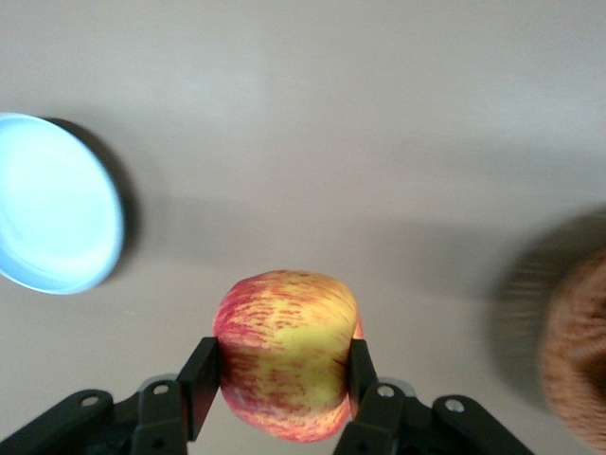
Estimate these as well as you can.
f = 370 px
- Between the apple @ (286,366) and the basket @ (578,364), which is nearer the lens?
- The apple
